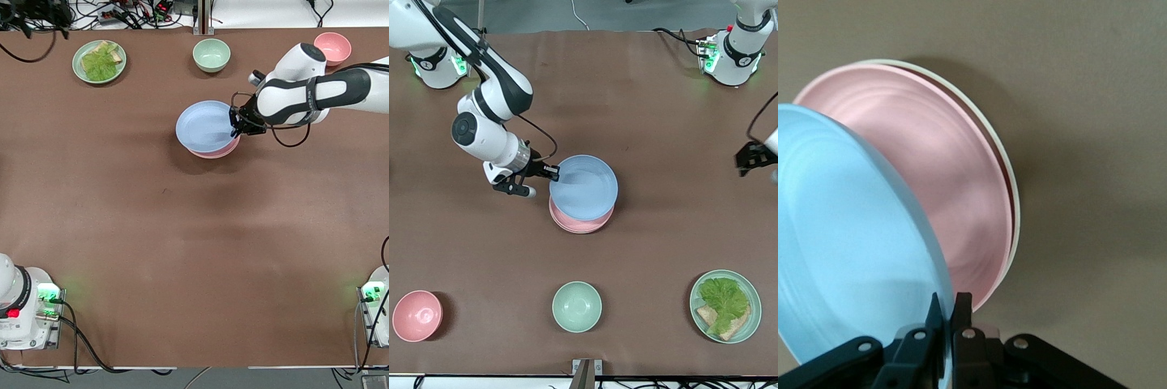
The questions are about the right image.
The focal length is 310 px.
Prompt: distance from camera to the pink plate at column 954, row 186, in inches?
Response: It's roughly 8.9 inches from the lens.

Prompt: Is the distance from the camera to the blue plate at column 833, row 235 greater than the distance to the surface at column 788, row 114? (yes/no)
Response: yes

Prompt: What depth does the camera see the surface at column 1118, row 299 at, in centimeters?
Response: The surface at column 1118, row 299 sits about 21.8 centimeters away.

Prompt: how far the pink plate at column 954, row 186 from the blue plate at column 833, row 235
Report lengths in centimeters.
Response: roughly 9.1 centimeters

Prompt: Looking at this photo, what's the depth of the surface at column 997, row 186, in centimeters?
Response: 21.2 centimeters or so.

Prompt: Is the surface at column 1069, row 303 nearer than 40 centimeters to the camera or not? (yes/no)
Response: yes

